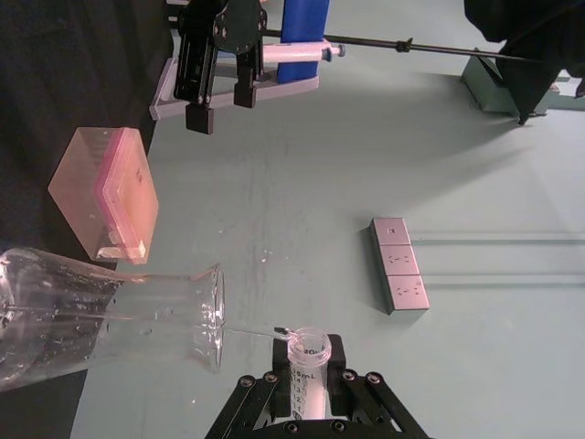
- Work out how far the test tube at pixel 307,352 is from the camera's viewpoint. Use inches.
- About 6in
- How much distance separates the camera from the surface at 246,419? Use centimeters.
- About 11cm
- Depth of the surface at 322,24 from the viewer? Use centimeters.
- About 54cm
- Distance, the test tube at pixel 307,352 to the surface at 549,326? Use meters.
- About 0.96m
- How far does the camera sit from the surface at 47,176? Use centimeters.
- About 29cm
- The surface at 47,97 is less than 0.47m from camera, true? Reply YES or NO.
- YES
